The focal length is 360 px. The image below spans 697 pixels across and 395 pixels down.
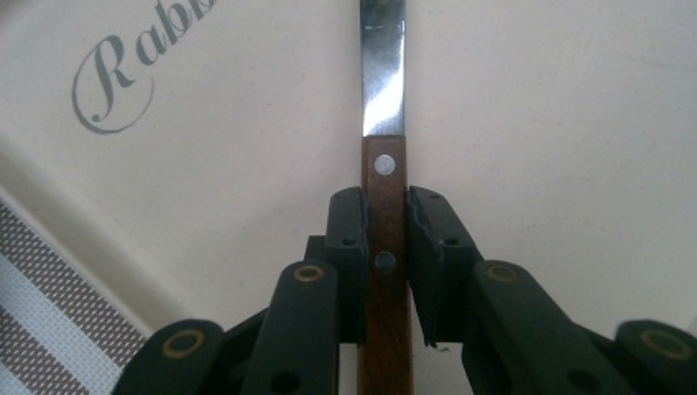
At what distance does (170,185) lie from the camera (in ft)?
0.404

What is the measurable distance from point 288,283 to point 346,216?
2.4cm

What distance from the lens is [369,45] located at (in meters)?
0.103

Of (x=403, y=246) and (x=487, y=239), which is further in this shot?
(x=487, y=239)

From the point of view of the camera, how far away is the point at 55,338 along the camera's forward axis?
0.380 ft

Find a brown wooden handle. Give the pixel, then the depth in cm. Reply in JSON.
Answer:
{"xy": [387, 272], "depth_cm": 9.1}

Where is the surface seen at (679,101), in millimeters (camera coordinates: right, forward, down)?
(123, 132, -36)

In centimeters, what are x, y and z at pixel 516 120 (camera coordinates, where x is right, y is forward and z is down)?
(6.1, 12.8, -2.8)

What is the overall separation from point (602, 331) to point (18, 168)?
8.04 inches

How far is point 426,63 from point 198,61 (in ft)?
0.276

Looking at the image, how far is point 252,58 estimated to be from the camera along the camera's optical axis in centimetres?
13.1

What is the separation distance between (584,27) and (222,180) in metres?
0.146

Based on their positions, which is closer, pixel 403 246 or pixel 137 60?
pixel 403 246

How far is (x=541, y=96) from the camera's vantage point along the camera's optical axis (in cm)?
13.0

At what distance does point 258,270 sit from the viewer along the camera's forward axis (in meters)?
0.119

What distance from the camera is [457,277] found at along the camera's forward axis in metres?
0.074

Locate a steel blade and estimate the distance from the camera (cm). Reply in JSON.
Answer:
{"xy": [382, 78], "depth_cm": 10.2}

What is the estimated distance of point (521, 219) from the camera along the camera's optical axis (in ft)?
0.406

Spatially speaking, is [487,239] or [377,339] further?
[487,239]
